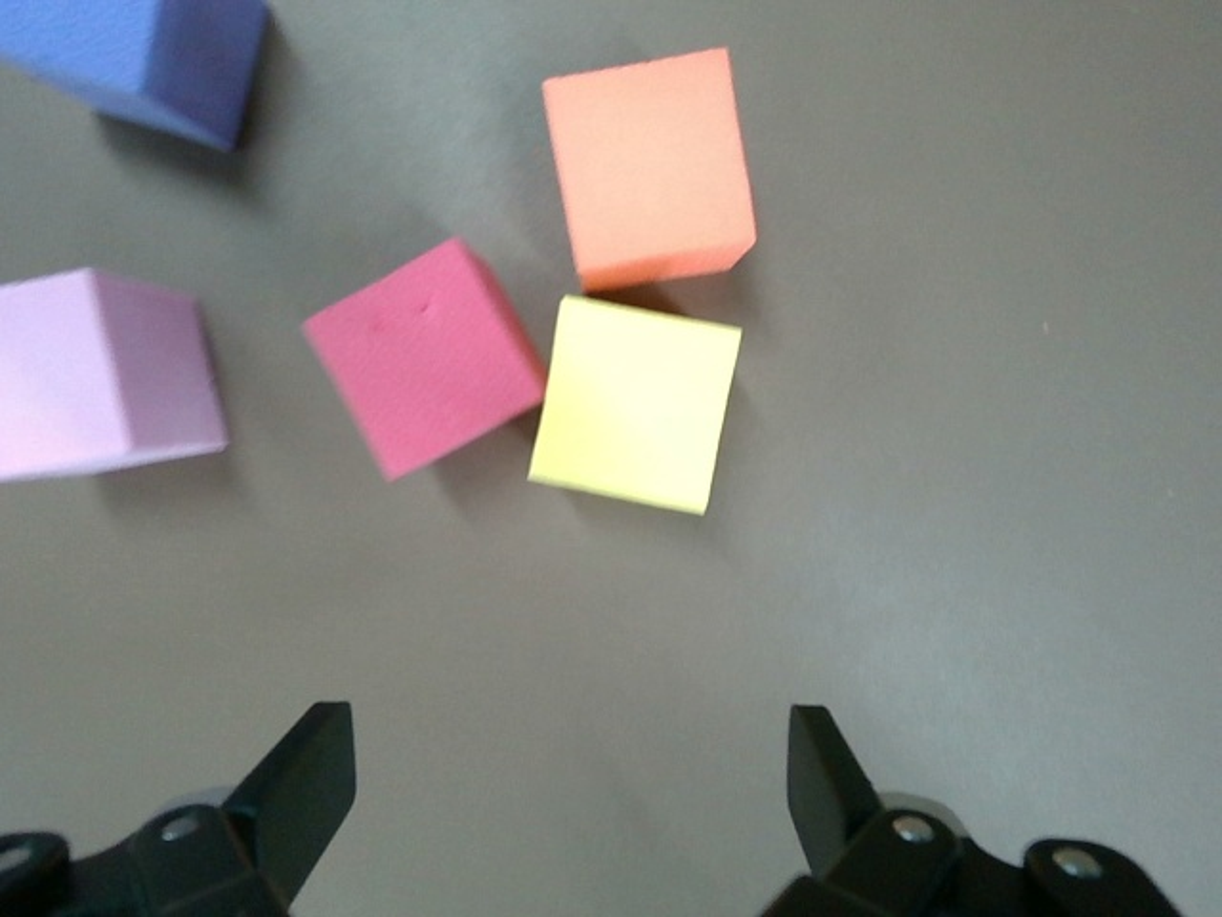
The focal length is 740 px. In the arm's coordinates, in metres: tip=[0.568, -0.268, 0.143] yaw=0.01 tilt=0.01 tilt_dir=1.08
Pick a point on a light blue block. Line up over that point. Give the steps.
Light blue block: pixel (167, 65)
Spot straight below the gripper: (591, 587)
Error right in the picture ≈ -0.138 m
Error up in the picture ≈ 0.193 m
Picture right, in the arm's axes = (cos(yaw), sin(yaw)) = (cos(0.01), sin(0.01)) = (1.000, 0.010)
Picture up, in the arm's axes = (-sin(yaw), cos(yaw)) = (-0.010, 1.000)
Move = error right × picture right + error up × picture up = -0.138 × (1.000, 0.010) + 0.193 × (-0.010, 1.000) = (-0.140, 0.192) m
New position = tip + move = (0.568, -0.268) + (-0.140, 0.192) = (0.428, -0.076) m
Length of the move = √((-0.140)² + 0.192²) = 0.238 m
Lined up to begin with (within 0.02 m)? 0.238 ≥ 0.02, so no
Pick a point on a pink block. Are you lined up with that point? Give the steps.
Pink block: pixel (430, 358)
Spot straight below the gripper: (591, 587)
Error right in the picture ≈ -0.050 m
Error up in the picture ≈ 0.093 m
Picture right, in the arm's axes = (cos(yaw), sin(yaw)) = (cos(0.01), sin(0.01)) = (1.000, 0.010)
Picture up, in the arm's axes = (-sin(yaw), cos(yaw)) = (-0.010, 1.000)
Move = error right × picture right + error up × picture up = -0.050 × (1.000, 0.010) + 0.093 × (-0.010, 1.000) = (-0.051, 0.092) m
New position = tip + move = (0.568, -0.268) + (-0.051, 0.092) = (0.517, -0.176) m
Length of the move = √((-0.051)² + 0.092²) = 0.105 m
Lined up (within 0.02 m)? 0.105 ≥ 0.02, so no
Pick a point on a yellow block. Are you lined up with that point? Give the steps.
Yellow block: pixel (638, 383)
Spot straight below the gripper: (591, 587)
Error right in the picture ≈ 0.019 m
Error up in the picture ≈ 0.083 m
Picture right, in the arm's axes = (cos(yaw), sin(yaw)) = (cos(0.01), sin(0.01)) = (1.000, 0.010)
Picture up, in the arm's axes = (-sin(yaw), cos(yaw)) = (-0.010, 1.000)
Move = error right × picture right + error up × picture up = 0.019 × (1.000, 0.010) + 0.083 × (-0.010, 1.000) = (0.018, 0.083) m
New position = tip + move = (0.568, -0.268) + (0.018, 0.083) = (0.586, -0.185) m
Length of the move = √(0.018² + 0.083²) = 0.085 m
Lined up (within 0.02 m)? 0.085 ≥ 0.02, so no
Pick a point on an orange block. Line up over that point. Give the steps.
Orange block: pixel (646, 138)
Spot straight below the gripper: (591, 587)
Error right in the picture ≈ 0.023 m
Error up in the picture ≈ 0.162 m
Picture right, in the arm's axes = (cos(yaw), sin(yaw)) = (cos(0.01), sin(0.01)) = (1.000, 0.010)
Picture up, in the arm's axes = (-sin(yaw), cos(yaw)) = (-0.010, 1.000)
Move = error right × picture right + error up × picture up = 0.023 × (1.000, 0.010) + 0.162 × (-0.010, 1.000) = (0.021, 0.162) m
New position = tip + move = (0.568, -0.268) + (0.021, 0.162) = (0.589, -0.106) m
Length of the move = √(0.021² + 0.162²) = 0.163 m
Lined up to begin with (within 0.02 m)? 0.163 ≥ 0.02, so no
